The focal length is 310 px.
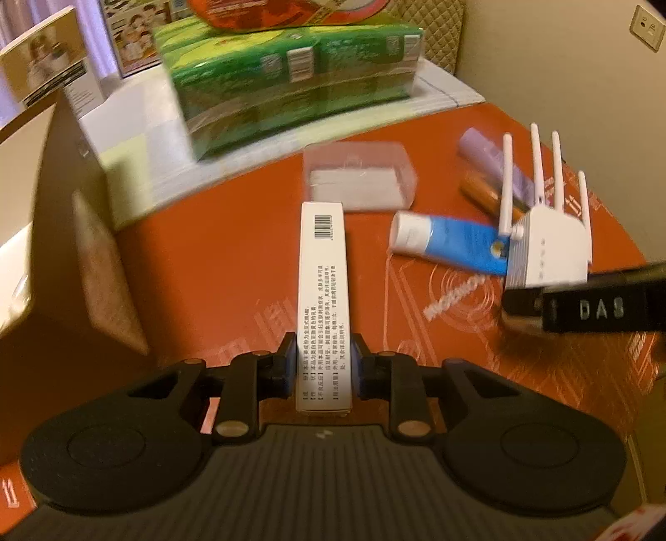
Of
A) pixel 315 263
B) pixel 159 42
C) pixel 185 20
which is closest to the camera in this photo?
pixel 315 263

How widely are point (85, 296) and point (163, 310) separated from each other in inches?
3.18

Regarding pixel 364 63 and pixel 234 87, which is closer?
pixel 234 87

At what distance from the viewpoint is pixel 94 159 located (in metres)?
0.23

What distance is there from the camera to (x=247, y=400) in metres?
0.07

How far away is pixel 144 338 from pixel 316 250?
5.01 inches

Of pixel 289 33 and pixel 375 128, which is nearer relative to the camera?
pixel 289 33

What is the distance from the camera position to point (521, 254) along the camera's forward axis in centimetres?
17.8

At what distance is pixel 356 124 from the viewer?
0.986ft

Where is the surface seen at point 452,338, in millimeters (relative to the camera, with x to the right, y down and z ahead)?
(84, 48, 188)

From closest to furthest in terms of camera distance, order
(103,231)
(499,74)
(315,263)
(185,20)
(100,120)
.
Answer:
(315,263)
(103,231)
(185,20)
(100,120)
(499,74)

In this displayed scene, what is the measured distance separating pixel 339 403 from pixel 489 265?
0.490 feet

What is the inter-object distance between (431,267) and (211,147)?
0.711 ft

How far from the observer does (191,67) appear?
0.642 feet

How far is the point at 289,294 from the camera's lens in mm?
204

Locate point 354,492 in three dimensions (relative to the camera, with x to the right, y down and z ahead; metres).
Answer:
(0.005, 0.039, 0.043)

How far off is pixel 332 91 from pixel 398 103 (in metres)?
0.10

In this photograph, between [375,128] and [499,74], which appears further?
[499,74]

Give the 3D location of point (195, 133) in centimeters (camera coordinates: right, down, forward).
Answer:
(-11.1, -11.3, 23.7)

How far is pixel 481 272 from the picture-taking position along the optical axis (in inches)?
8.39

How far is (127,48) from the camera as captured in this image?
34.9cm

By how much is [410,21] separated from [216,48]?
638mm

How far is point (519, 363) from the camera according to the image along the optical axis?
0.578ft
